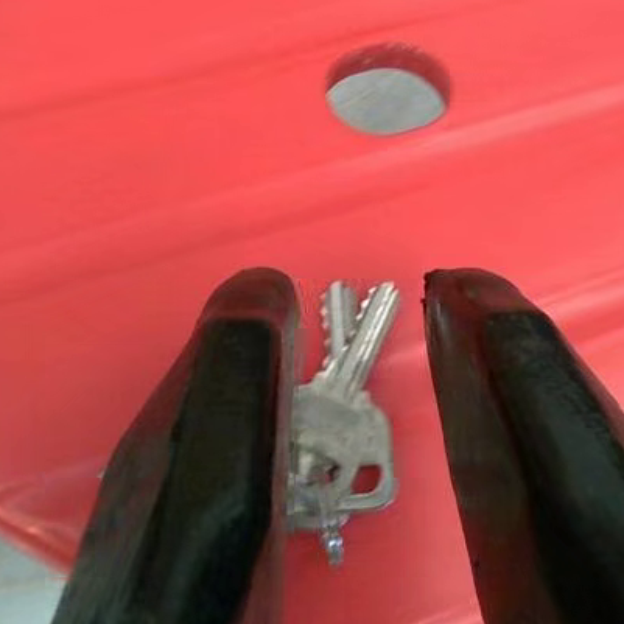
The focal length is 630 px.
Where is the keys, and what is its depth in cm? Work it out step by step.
Position in the image: (344, 402)
Opposite edges: (338, 562), (351, 289)
Apparent size = √((351 − 338)² + (562 − 289)²) = 273 px
Physical size ≈ 5.1 cm
Distance from the camera = focal length × physical size ÷ apparent size = 630 × 5.1 ÷ 273 = 11.8 cm
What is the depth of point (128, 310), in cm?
12.9
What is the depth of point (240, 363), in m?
0.07
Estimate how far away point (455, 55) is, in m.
0.16
